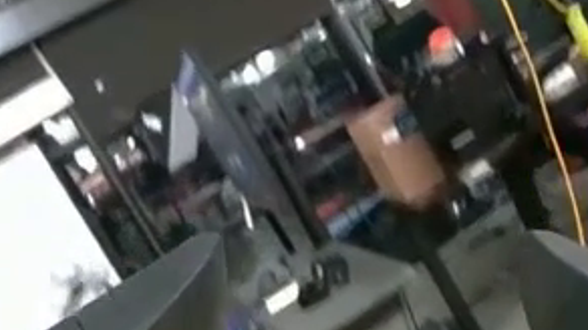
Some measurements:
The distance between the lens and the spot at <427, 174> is 2.64 m.
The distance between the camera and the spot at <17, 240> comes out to 3.37 m.
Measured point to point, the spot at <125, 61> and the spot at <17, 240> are 1.10 m apart.
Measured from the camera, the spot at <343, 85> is 3.81 m away.
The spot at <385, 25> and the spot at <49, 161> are 2.09 m apart.
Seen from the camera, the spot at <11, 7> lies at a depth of 3.52 m.
